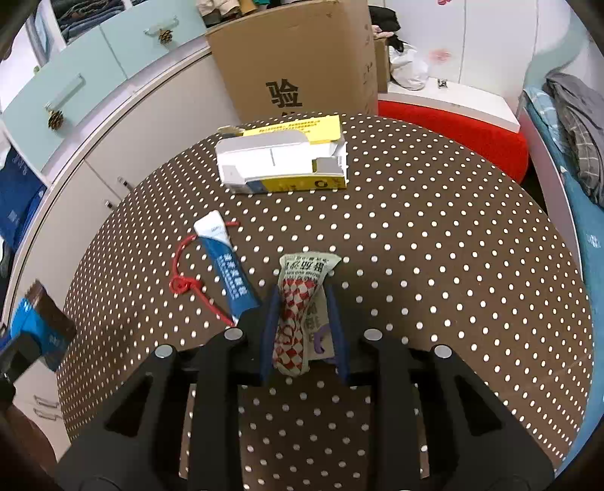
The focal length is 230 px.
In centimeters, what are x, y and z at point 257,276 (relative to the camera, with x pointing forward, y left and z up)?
(14.5, 2.9, -2.8)

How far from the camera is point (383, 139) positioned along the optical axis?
190 mm

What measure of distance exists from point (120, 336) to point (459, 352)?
246mm

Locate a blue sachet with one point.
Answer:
(227, 272)

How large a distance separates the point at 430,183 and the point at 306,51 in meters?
0.541

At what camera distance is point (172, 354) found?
6.3 cm

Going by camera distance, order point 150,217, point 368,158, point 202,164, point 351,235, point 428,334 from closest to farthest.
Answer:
point 428,334
point 351,235
point 368,158
point 150,217
point 202,164

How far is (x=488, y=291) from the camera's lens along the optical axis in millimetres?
104

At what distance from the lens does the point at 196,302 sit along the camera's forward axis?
14.4 centimetres

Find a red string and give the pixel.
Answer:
(185,279)

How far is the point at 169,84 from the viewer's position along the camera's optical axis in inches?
19.22

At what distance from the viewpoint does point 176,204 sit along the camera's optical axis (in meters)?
0.208

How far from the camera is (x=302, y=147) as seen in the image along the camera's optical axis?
144 millimetres

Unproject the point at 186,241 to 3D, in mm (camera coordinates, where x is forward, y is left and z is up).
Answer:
(174, 96, -7)

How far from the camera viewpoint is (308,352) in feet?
0.356

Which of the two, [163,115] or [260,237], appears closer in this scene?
[260,237]

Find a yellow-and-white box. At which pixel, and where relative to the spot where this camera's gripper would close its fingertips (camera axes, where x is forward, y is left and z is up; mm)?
[282,162], offset (22, 15, 84)

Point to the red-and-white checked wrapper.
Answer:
[298, 320]

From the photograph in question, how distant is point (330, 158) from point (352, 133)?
79 millimetres

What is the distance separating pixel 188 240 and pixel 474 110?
3.581ft

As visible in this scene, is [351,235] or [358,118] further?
[358,118]
